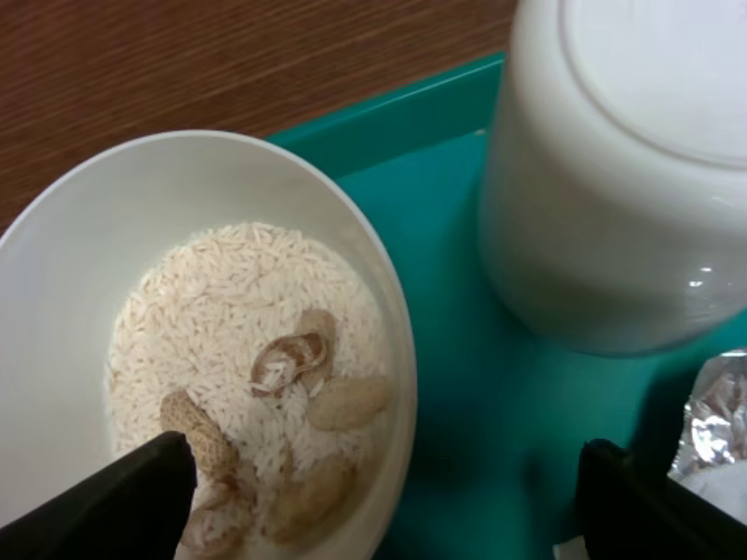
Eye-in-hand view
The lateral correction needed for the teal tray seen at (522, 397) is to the right.
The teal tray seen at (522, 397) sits 14cm from the camera.
